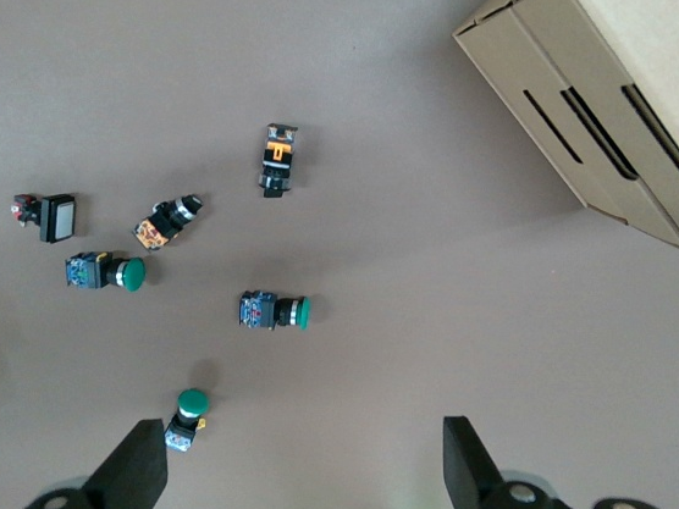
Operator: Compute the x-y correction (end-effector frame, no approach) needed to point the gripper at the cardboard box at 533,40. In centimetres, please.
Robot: 15 to the right, 19 up
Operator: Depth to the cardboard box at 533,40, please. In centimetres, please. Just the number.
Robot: 32
